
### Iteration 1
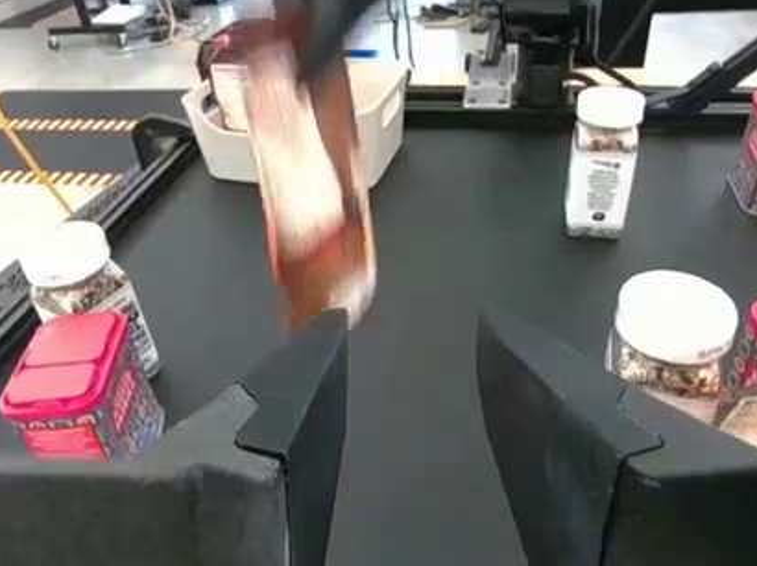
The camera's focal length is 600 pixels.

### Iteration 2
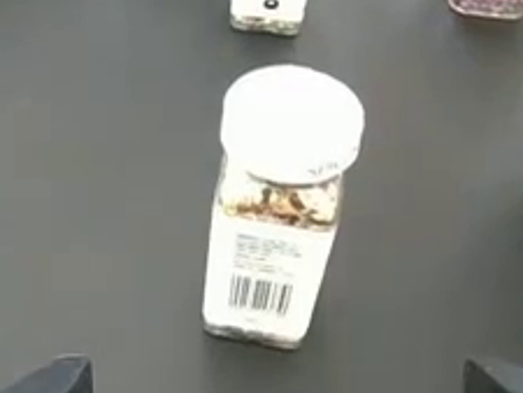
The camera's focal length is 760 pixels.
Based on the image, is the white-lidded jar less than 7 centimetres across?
yes
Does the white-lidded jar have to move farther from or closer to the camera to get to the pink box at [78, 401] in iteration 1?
closer
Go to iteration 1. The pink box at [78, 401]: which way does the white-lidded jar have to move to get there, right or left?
left
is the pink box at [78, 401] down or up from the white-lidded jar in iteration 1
down
